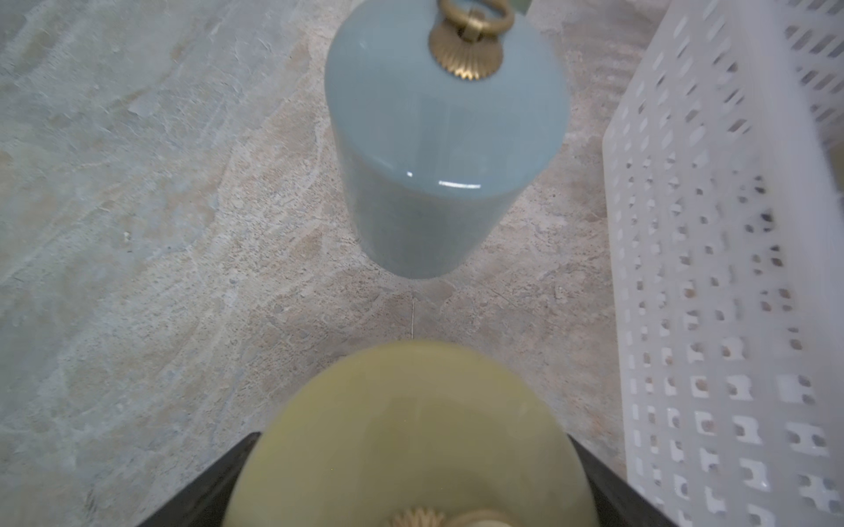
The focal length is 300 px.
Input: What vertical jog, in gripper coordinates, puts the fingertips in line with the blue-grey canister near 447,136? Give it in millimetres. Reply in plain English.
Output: The TCP, moving up or down in the end effector's frame to center on the blue-grey canister near 447,136, needs to go 83 mm up.
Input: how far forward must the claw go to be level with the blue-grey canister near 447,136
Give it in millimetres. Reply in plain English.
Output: Ignoring sideways offset, the blue-grey canister near 447,136 is ahead of the fingertips along the approach axis by 25 mm.
